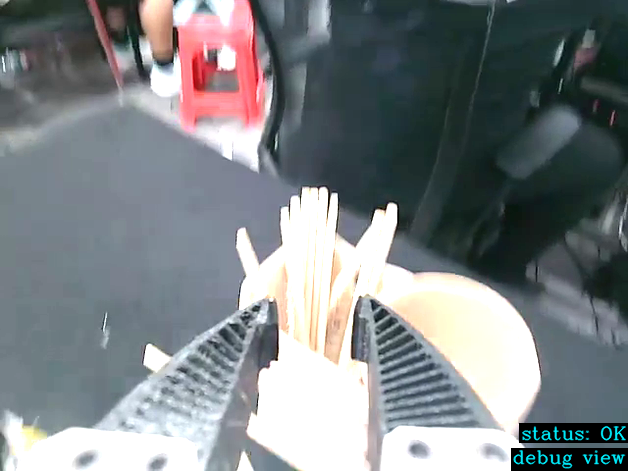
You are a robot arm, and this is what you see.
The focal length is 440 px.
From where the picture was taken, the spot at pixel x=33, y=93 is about 174.5 cm away.
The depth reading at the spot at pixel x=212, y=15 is 149.1 cm.
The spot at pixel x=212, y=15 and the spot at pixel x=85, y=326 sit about 136.3 cm from each other.
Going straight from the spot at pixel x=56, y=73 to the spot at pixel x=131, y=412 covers 212.9 cm.
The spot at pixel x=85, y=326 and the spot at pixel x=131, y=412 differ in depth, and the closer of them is the spot at pixel x=131, y=412.
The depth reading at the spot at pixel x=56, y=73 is 183.7 cm.
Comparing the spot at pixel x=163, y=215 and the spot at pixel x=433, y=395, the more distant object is the spot at pixel x=163, y=215.
